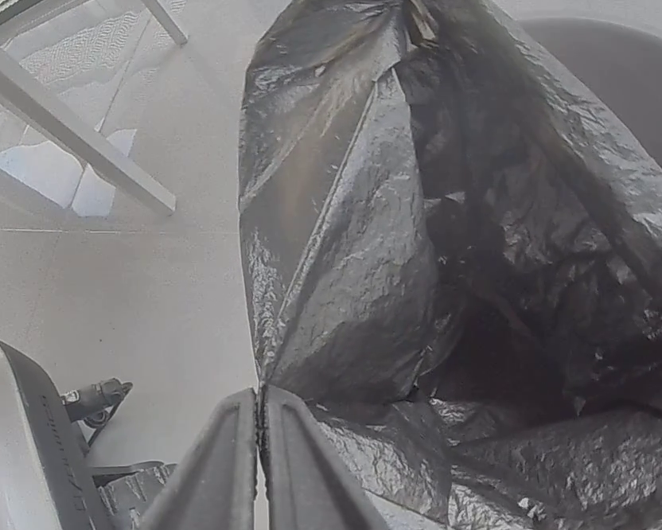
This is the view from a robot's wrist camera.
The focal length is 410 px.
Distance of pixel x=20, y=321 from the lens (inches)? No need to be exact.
About 21 inches

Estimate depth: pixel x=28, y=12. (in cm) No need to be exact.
About 101 centimetres

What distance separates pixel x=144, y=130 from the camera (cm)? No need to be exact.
About 59 centimetres

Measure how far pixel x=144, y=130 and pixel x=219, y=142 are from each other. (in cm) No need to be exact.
About 17 centimetres

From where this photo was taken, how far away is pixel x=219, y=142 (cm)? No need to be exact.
About 53 centimetres

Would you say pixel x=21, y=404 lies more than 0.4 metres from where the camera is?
No

